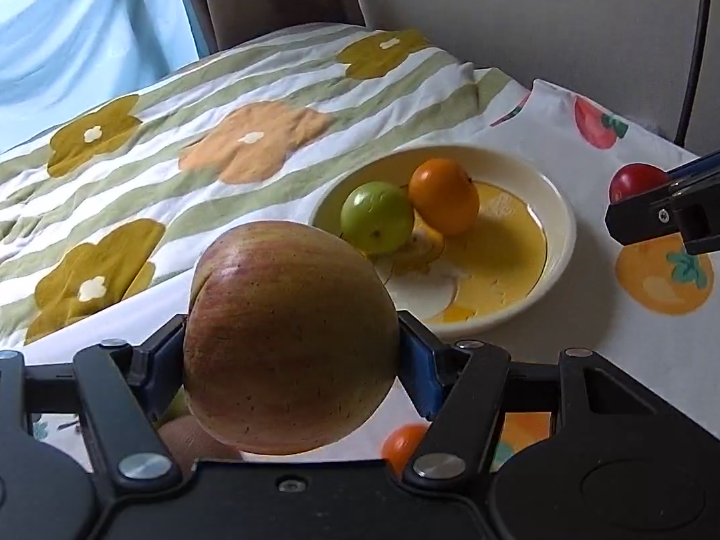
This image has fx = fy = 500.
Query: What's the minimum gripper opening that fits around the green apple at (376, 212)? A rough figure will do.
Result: 53 mm.
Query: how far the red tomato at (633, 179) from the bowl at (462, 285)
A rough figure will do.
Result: 177 mm.
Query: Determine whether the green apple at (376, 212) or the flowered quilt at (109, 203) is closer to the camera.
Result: The green apple.
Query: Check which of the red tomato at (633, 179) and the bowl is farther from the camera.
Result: The bowl.
